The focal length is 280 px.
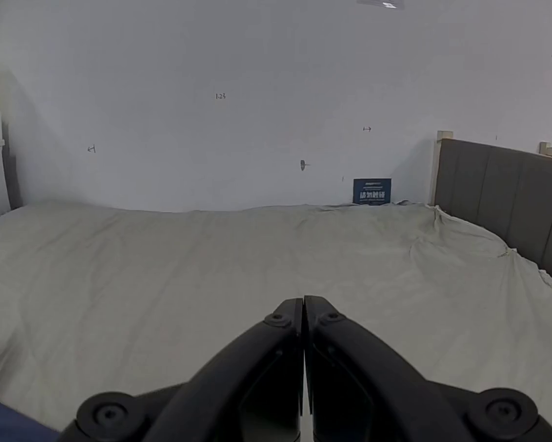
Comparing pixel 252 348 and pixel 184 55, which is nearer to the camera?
pixel 252 348

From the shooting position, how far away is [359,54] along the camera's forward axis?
95.9cm

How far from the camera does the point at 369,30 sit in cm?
91.9

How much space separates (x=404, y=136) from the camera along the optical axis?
3.541 ft

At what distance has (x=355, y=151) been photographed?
1.11 metres

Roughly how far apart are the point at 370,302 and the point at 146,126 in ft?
3.54

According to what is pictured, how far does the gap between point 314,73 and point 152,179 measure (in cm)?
82.0

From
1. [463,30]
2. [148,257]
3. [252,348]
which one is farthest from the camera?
[463,30]

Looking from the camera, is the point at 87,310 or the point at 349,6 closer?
the point at 87,310

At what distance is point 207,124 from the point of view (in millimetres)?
1066

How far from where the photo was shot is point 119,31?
91.1cm

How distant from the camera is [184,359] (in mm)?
413

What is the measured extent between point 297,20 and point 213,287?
1019mm

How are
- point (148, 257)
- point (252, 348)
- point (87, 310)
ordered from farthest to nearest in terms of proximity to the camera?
1. point (148, 257)
2. point (87, 310)
3. point (252, 348)

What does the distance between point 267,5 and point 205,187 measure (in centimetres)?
80.8

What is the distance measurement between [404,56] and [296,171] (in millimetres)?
696

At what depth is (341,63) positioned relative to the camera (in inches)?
38.36

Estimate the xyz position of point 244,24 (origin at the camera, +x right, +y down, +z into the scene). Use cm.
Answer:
(-14.9, -77.5, 92.0)

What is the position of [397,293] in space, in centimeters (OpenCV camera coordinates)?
(25.3, 16.2, 54.6)

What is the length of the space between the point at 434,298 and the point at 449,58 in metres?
1.09

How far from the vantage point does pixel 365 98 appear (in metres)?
1.03

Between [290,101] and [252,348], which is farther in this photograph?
[290,101]

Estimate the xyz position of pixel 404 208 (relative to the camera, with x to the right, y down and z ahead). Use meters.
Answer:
(0.508, -0.040, 1.022)
